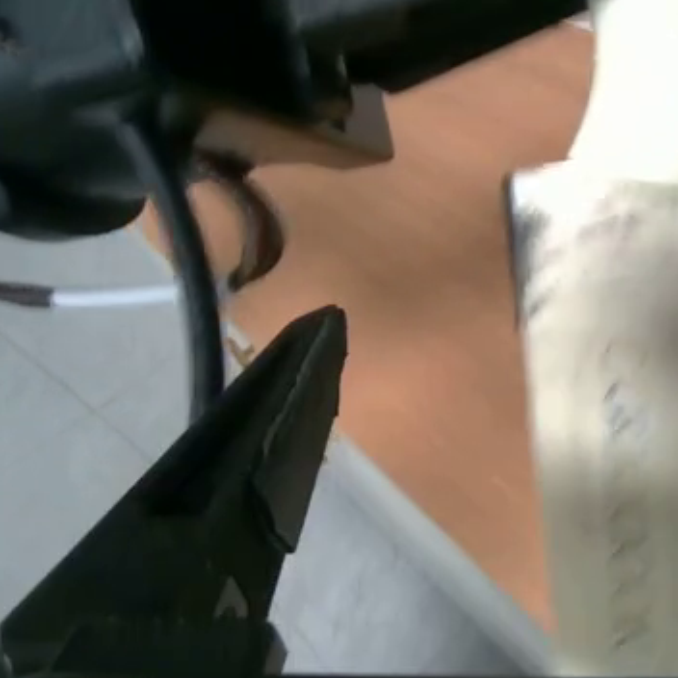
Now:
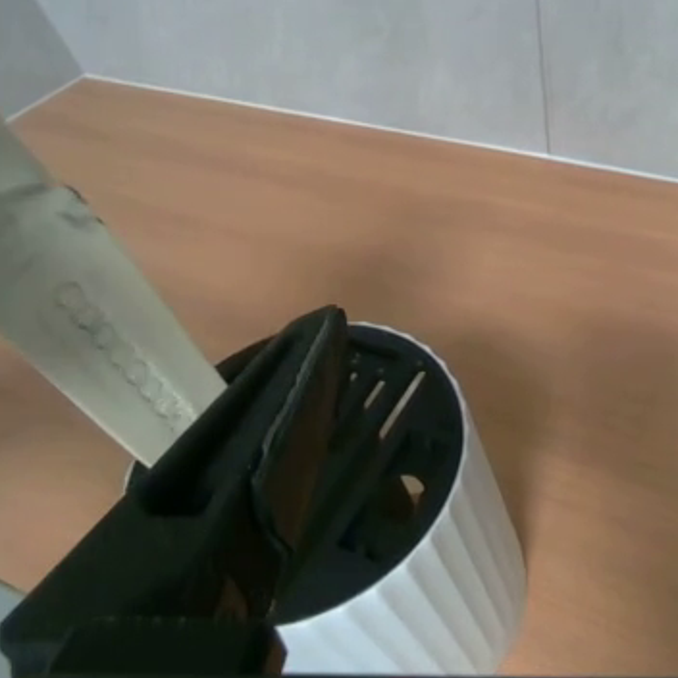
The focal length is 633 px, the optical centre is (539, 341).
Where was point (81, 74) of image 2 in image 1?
out of view
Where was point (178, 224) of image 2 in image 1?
[487, 123]
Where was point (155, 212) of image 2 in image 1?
[465, 107]
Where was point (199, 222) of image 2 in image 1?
[507, 125]
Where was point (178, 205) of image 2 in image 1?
[487, 104]
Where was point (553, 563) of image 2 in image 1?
out of view
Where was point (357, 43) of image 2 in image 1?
out of view
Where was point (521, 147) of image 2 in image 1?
out of view
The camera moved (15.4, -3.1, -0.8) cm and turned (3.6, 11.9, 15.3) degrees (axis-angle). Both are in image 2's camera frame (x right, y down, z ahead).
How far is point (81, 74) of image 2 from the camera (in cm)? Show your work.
In image 1: out of view, so can't triangulate
Depth by eye ≈ 94.6 cm
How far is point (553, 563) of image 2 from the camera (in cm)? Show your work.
In image 1: out of view, so can't triangulate
Depth by eye ≈ 44.4 cm
